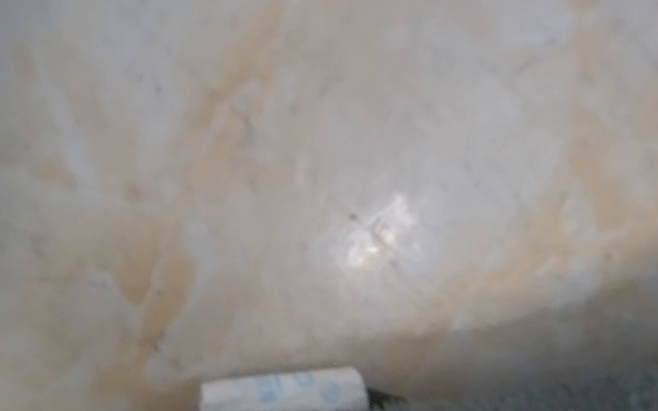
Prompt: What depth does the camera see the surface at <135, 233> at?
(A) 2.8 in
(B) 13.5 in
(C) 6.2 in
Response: A

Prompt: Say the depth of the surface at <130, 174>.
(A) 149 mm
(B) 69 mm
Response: B

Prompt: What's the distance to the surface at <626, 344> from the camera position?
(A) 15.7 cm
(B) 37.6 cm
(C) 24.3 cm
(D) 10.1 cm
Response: D

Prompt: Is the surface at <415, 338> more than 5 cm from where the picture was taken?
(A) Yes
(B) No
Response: A

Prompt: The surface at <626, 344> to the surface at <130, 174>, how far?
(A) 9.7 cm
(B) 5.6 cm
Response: A

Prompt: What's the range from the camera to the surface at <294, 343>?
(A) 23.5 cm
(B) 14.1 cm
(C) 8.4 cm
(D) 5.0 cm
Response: C

